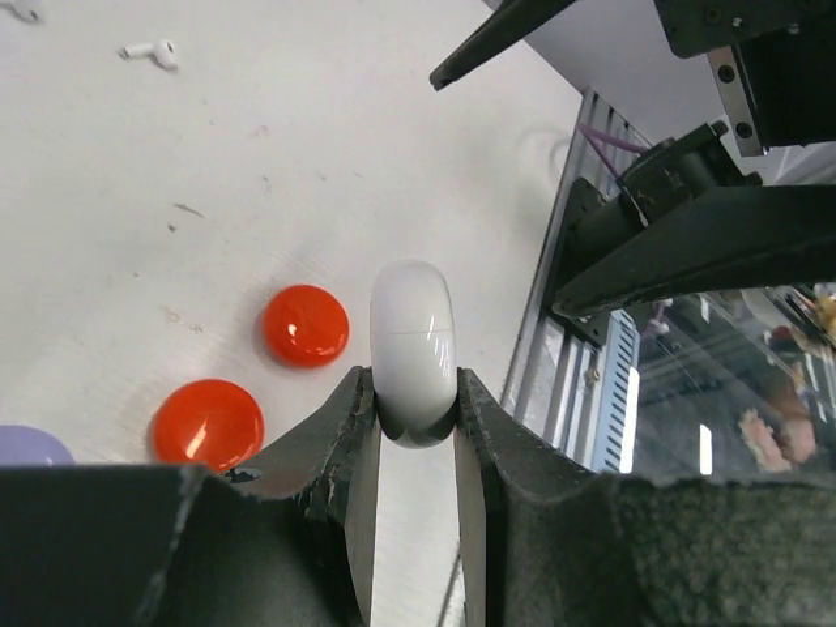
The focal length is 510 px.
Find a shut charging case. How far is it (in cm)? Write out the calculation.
Location: (413, 320)
Opposite edges: (405, 262), (420, 445)
Size in pixels = sqrt((420 - 405)^2 + (445 - 262)^2) = 184 px
Actual size: about 4.5 cm
Depth = focal length * actual size / size in pixels = 510 * 4.5 / 184 = 12.5 cm
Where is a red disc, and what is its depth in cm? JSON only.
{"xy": [306, 325], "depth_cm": 27.9}
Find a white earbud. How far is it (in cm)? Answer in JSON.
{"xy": [154, 52], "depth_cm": 31.6}
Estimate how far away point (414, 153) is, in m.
0.420
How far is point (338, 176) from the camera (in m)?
0.364
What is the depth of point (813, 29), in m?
0.145
